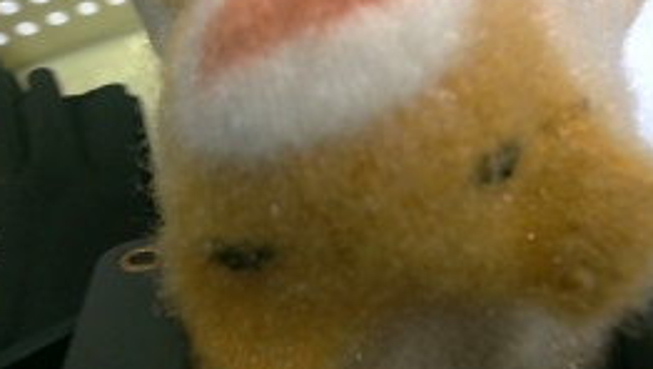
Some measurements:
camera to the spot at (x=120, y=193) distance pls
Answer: 215 millimeters
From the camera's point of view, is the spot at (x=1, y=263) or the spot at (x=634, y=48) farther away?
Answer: The spot at (x=634, y=48)
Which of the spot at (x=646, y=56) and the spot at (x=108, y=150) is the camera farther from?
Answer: The spot at (x=646, y=56)
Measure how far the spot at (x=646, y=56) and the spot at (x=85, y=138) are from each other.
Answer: 266 millimeters
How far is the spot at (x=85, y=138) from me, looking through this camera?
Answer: 225 millimeters
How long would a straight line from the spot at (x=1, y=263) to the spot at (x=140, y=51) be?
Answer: 121 millimeters
